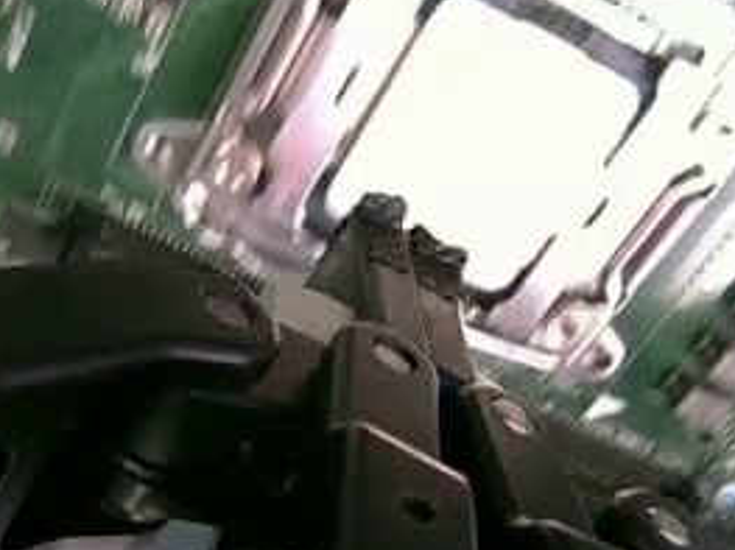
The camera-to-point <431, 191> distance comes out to 19 centimeters.
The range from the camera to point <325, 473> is 9 centimeters.
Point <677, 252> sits 21 centimeters from the camera.
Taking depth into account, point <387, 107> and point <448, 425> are 8 centimeters apart.
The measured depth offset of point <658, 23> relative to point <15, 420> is 10 centimeters.
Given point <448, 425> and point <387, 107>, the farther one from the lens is point <387, 107>.
